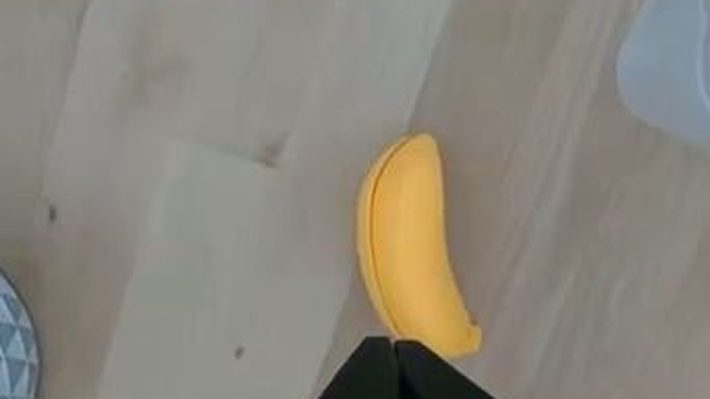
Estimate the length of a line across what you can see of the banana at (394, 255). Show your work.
Actual span ~ 3.6 cm
Edge pixels: (360, 263), (447, 243)
Span in pixels = sqrt((447 - 360)**2 + (263 - 243)**2) = 89 px
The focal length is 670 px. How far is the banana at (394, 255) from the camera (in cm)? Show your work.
Distance = focal length * actual span / span in pixels = 670 * 3.6 / 89 = 27.1 cm
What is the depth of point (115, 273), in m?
0.288
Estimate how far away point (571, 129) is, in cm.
28.1
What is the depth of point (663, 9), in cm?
27.2
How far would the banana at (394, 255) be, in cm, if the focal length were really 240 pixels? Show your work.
Distance = focal length * actual span / span in pixels = 240 * 3.6 / 89 = 9.7 cm
